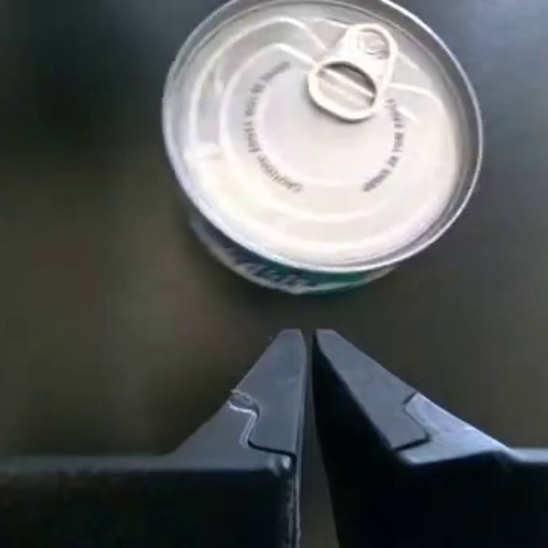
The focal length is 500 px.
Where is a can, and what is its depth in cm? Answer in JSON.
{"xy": [321, 145], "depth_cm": 12.4}
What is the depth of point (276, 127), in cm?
12.4
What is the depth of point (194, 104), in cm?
12.4
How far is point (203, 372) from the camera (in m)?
0.149
